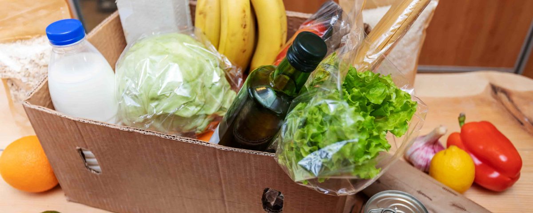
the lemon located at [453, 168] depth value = 66.6 cm
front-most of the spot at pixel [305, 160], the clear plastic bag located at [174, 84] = The spot at pixel [305, 160]
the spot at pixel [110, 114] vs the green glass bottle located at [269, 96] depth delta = 13.3 cm
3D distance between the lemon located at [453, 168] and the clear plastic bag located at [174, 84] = 40.8 cm
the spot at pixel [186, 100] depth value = 64.5 cm
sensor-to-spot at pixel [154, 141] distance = 56.3 cm
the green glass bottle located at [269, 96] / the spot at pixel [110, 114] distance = 26.1 cm
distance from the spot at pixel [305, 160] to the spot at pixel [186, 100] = 24.0 cm
